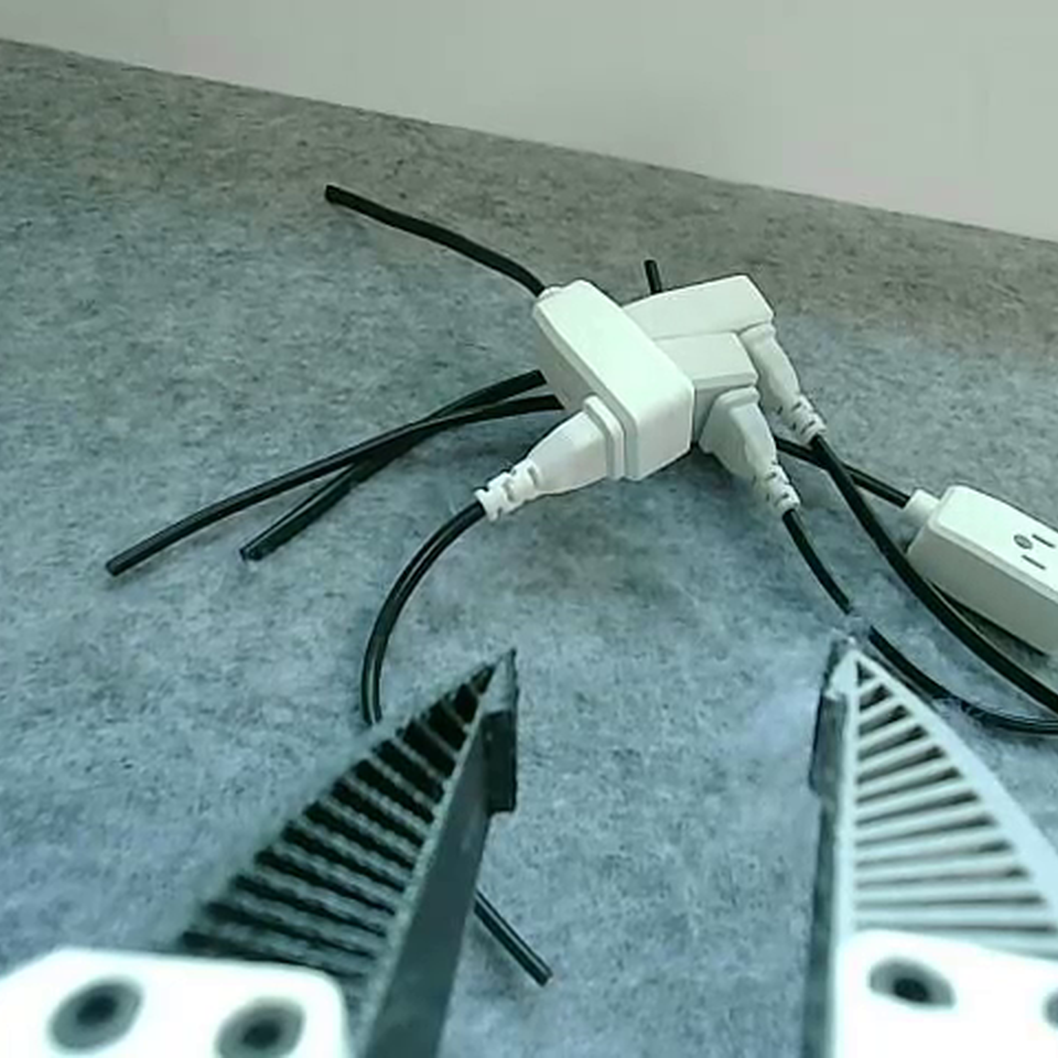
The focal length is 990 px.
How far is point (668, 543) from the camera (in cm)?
26.9
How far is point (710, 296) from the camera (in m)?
0.297
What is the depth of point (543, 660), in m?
0.234
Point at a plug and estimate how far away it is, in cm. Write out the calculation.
Location: (984, 552)
Opposite edges: (972, 609), (1026, 516)
Apparent span = √((1026 - 972)² + (609 - 516)²) = 108 px
True span ≈ 3.1 cm
Depth = focal length × true span / apparent span = 990 × 3.1 / 108 = 28.4 cm
